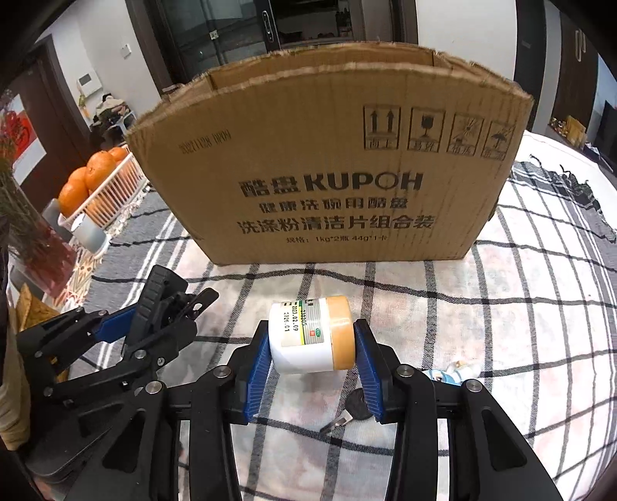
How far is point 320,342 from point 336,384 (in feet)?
0.214

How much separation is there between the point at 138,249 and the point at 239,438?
0.876 ft

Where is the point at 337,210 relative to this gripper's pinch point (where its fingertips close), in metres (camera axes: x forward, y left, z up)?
(0.012, -0.014, 0.070)

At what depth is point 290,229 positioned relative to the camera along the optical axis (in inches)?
6.37

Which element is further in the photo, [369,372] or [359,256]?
[359,256]

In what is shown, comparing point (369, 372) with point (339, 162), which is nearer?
point (369, 372)

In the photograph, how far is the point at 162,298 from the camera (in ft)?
0.430

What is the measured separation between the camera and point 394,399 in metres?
0.066

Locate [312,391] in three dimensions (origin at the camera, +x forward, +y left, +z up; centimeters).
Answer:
(14.6, 0.0, -8.5)

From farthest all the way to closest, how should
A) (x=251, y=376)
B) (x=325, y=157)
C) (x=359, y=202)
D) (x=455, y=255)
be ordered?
(x=455, y=255) > (x=359, y=202) > (x=325, y=157) > (x=251, y=376)

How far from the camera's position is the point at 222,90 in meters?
0.079

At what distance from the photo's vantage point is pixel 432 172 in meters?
0.108

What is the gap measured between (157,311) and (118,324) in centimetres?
3.4

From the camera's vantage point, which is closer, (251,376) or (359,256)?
(251,376)

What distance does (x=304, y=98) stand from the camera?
0.269ft

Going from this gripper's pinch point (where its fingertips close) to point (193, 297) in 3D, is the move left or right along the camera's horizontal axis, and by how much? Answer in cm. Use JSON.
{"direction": "left", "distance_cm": 7.8}

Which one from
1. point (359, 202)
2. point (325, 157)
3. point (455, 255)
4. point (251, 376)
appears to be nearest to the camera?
point (251, 376)

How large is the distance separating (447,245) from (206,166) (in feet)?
0.571

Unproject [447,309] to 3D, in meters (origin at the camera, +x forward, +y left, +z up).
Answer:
(0.160, -0.104, -0.034)

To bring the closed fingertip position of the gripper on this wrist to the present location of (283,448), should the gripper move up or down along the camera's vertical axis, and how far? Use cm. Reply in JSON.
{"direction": "down", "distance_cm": 8.6}

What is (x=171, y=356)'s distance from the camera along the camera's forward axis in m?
0.113

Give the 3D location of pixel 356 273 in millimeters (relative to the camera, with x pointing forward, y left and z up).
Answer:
(190, -36, -6)

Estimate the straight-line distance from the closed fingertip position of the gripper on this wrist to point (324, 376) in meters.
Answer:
0.046

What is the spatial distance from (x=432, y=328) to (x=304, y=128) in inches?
6.06

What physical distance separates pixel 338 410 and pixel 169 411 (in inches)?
4.35

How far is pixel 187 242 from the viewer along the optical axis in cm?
24.4

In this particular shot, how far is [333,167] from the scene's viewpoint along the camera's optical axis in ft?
0.373
